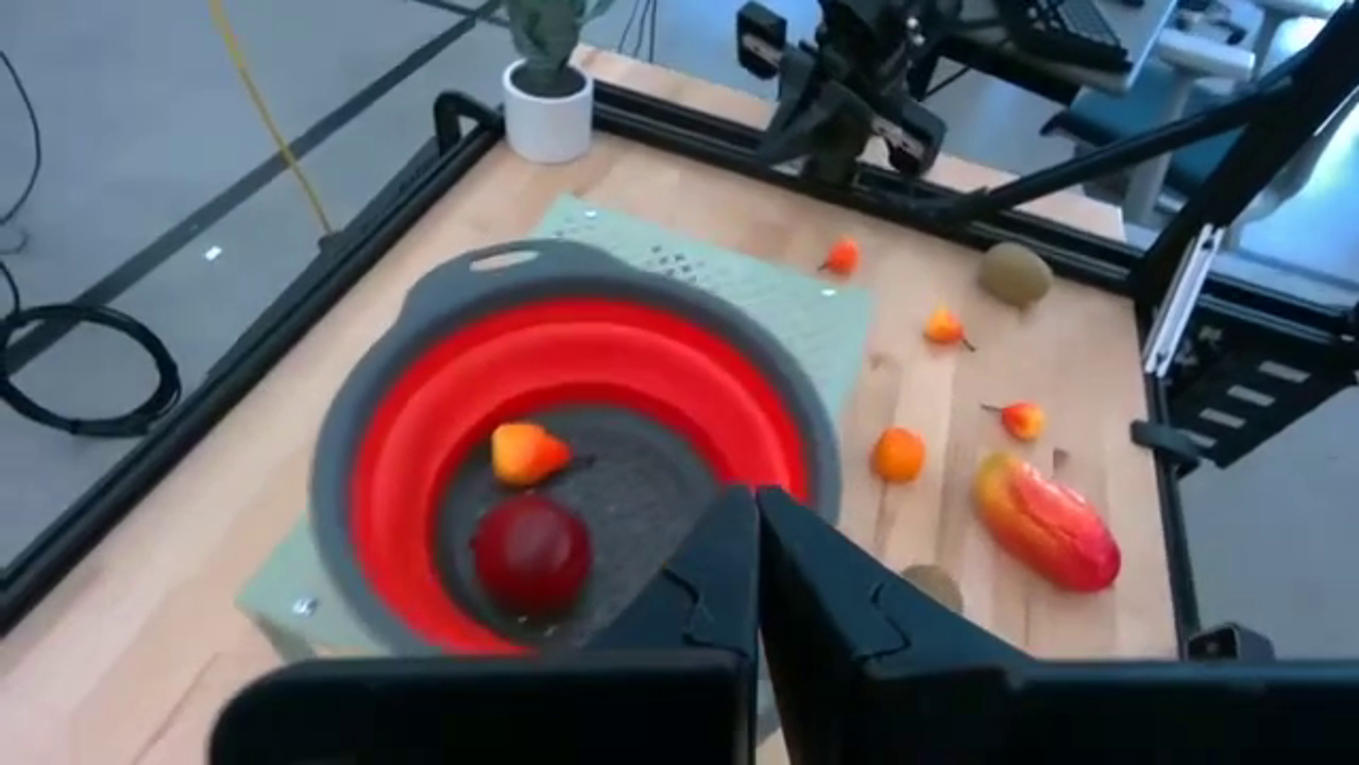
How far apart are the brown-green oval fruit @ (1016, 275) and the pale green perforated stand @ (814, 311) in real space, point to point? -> 36.2 cm
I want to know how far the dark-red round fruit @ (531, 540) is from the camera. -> 27.4 cm
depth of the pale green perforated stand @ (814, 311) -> 44.8 cm
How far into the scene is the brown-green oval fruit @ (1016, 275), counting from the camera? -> 69.8 cm
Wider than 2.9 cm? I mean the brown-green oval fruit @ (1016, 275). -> yes
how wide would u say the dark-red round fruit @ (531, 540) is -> 4.8 cm
